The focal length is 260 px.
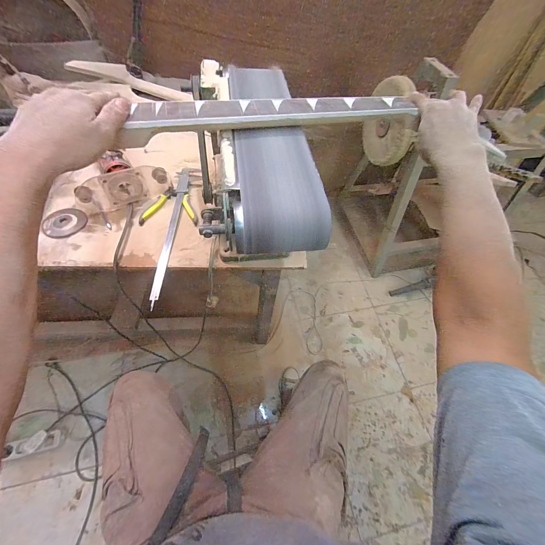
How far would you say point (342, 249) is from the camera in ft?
5.357

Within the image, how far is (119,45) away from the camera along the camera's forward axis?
0.874m

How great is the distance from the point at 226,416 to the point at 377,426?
0.609 meters

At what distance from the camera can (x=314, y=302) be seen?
1.309 m

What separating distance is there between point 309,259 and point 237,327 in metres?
0.666

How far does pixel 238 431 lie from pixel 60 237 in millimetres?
890

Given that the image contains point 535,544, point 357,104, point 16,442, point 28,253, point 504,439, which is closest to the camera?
point 535,544

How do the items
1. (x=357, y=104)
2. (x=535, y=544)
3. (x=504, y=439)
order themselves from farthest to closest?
1. (x=357, y=104)
2. (x=504, y=439)
3. (x=535, y=544)

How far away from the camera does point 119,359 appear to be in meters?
1.111

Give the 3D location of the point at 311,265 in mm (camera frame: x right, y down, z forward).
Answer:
(244, -44, 1602)

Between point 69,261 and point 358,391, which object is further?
point 358,391

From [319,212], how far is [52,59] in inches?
45.91

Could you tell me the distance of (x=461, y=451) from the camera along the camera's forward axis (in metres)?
0.201

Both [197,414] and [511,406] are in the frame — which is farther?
[197,414]

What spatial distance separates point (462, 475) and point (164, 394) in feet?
2.052

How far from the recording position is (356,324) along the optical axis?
1.276 meters

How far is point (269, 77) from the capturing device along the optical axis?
0.458 metres

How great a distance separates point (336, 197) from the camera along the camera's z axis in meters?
1.626

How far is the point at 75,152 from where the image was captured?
0.872 feet

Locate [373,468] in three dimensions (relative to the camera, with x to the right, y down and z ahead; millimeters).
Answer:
(380, 738, 965)

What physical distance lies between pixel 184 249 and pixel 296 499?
53.2 cm

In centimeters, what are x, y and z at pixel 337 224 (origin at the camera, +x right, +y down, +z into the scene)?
(41.7, -30.5, 164.3)

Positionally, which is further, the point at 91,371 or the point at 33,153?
the point at 91,371
